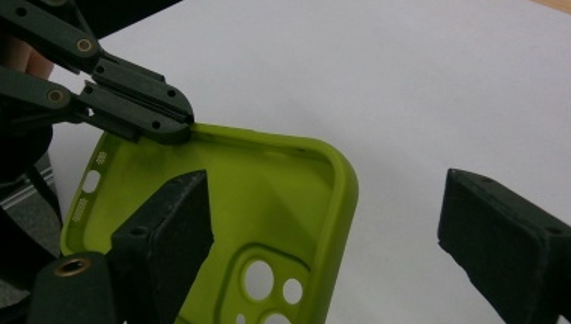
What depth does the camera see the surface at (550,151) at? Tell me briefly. 9in from the camera.
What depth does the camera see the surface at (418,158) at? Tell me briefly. 10in from the camera.
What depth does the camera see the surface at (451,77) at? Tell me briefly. 12in from the camera.
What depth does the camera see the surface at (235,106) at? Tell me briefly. 13in from the camera.
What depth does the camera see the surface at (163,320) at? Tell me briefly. 3in from the camera.
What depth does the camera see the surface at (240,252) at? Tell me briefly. 5in from the camera.
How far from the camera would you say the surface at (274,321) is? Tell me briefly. 4in or so.
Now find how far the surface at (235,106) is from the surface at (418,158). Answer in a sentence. They're about 7in apart.
